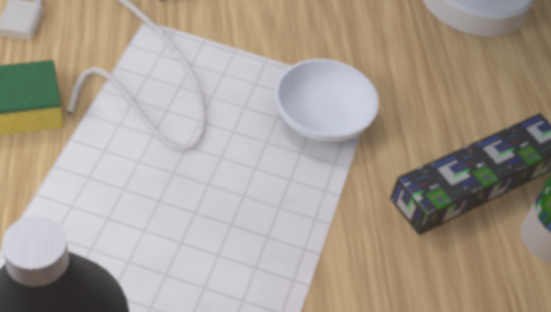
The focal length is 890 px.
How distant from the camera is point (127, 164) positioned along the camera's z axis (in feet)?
2.781

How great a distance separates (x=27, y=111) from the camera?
83.6cm

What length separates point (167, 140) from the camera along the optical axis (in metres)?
0.864

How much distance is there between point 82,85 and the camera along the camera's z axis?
907mm
